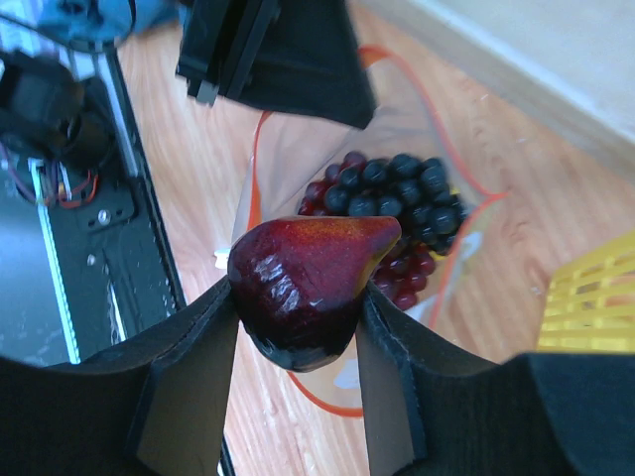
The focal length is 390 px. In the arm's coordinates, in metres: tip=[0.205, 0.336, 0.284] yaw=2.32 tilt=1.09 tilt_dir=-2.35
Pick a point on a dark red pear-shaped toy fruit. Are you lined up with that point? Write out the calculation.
Dark red pear-shaped toy fruit: at (301, 270)
Going straight down, the gripper lands at: (297, 285)
Gap right in the image ≈ 0.006 m
Gap up in the image ≈ 0.002 m
Image right, in the arm's axes = (cos(yaw), sin(yaw)) = (cos(2.32), sin(2.32)) = (-0.681, 0.732)
Image up, in the arm's axes = (-sin(yaw), cos(yaw)) = (-0.732, -0.681)
Move = gap right × image right + gap up × image up = 0.006 × (-0.681, 0.732) + 0.002 × (-0.732, -0.681) = (-0.006, 0.003) m
New position = tip + move = (0.205, 0.336) + (-0.006, 0.003) = (0.199, 0.339) m
Length of the move = √((-0.006)² + 0.003²) = 0.007 m
Lined up (within 0.02 m)? 0.007 < 0.02, so yes
